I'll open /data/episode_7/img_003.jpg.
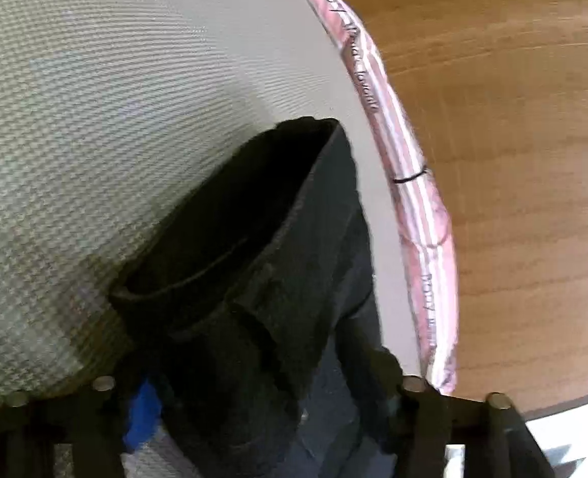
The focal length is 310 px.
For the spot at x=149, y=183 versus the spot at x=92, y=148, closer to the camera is the spot at x=92, y=148.
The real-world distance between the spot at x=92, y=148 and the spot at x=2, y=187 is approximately 1.5 inches.
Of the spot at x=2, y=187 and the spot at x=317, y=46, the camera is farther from the spot at x=317, y=46.
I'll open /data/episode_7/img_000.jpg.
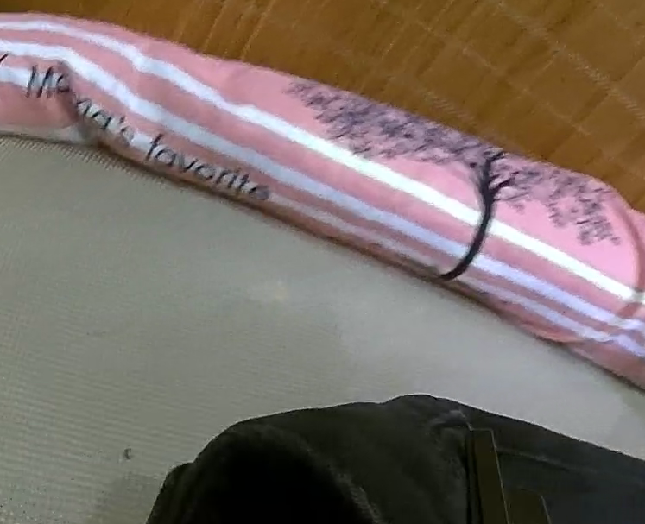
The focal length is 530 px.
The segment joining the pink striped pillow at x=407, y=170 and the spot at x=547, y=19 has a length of 8.8 inches.
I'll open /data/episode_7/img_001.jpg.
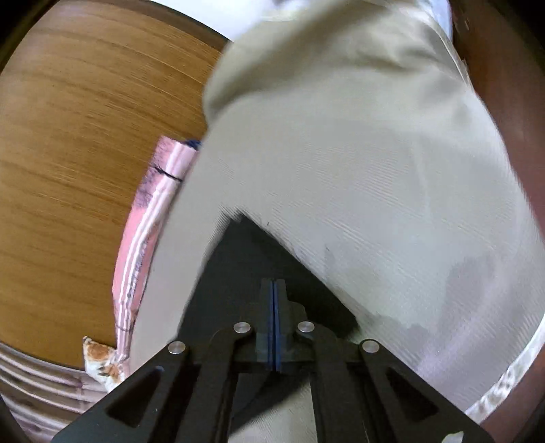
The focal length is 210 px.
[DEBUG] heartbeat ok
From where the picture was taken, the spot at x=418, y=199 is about 4.6 inches away.
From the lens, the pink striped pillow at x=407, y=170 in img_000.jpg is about 11.9 inches away.
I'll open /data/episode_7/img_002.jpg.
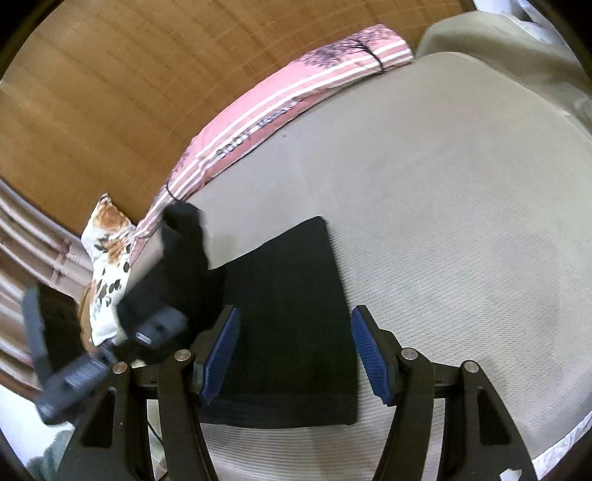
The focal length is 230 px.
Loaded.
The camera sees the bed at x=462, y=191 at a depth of 6.7 inches.
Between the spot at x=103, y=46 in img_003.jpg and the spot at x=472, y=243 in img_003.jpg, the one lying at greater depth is the spot at x=472, y=243 in img_003.jpg.
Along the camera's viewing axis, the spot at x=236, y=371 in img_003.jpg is 3.1 inches out.
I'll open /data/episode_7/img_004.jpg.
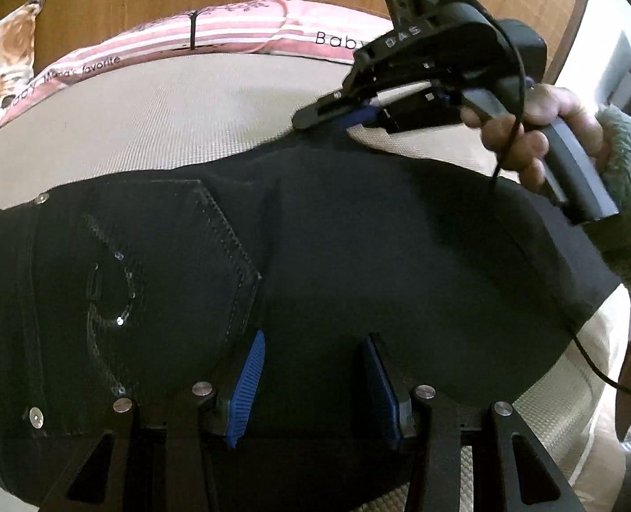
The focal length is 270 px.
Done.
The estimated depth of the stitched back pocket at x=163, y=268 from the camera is 4.6 inches.
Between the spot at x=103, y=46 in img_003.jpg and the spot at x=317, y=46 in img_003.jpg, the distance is 13.4 inches.
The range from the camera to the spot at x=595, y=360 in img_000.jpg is 14.6 inches.
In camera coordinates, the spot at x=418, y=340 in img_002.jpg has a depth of 5.8 inches.
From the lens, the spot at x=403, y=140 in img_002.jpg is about 9.4 inches away.
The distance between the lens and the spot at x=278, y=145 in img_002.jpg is 16.2 inches.
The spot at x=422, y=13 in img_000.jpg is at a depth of 15.9 inches.
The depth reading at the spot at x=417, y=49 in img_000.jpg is 16.7 inches.
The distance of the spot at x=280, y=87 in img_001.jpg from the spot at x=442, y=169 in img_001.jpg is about 13.7 inches.
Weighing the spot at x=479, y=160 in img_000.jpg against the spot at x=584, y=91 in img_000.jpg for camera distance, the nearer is the spot at x=479, y=160 in img_000.jpg.
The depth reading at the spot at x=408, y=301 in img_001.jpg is 4.1 inches.
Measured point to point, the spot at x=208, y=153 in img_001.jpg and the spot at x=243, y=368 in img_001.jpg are 17.4 inches apart.
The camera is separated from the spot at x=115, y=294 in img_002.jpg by 26.7 inches.
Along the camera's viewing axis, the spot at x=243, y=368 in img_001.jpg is 2.6 inches out.
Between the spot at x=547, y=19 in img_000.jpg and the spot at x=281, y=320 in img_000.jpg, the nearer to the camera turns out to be the spot at x=281, y=320 in img_000.jpg.
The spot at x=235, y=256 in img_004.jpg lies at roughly 5.1 inches from the camera.
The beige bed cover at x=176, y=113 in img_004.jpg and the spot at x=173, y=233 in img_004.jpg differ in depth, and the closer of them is the spot at x=173, y=233 in img_004.jpg.
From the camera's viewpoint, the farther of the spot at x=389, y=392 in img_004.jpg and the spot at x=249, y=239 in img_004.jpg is the spot at x=249, y=239 in img_004.jpg.
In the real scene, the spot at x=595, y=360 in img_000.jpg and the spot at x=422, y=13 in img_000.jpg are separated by 12.4 inches, point to point.
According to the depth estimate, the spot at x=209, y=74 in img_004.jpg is 11.0 inches from the camera.
